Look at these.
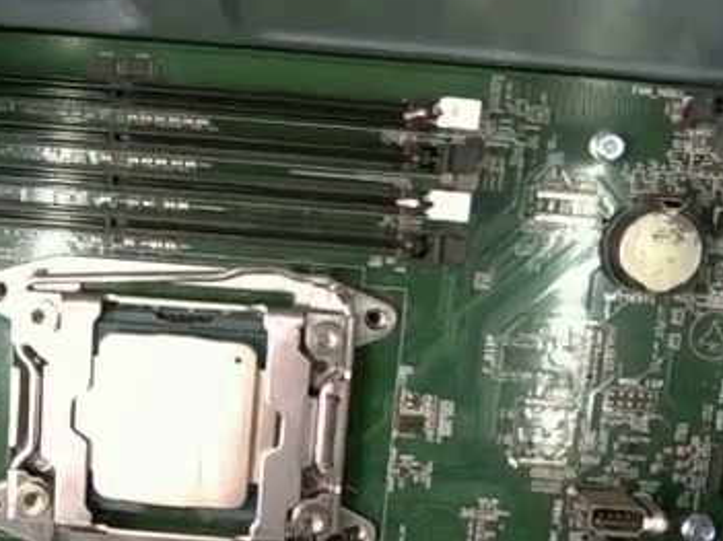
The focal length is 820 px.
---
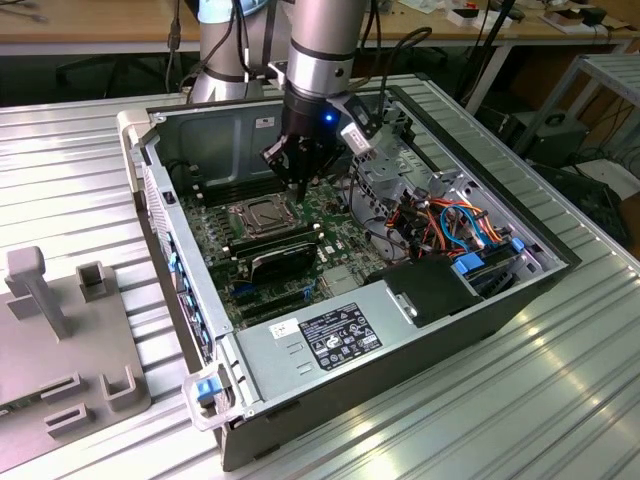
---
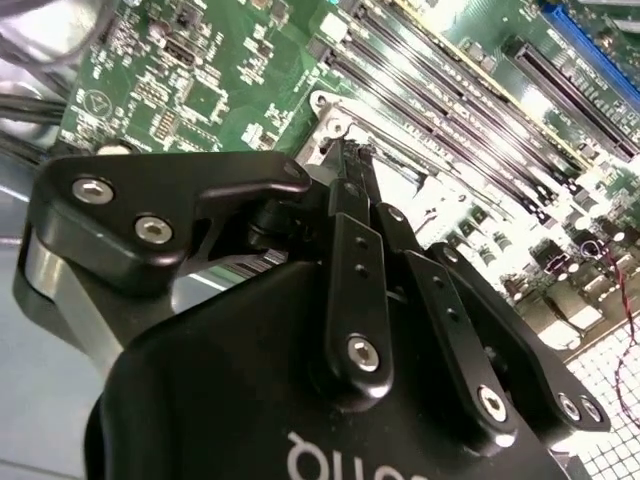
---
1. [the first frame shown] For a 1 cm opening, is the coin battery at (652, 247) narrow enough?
no
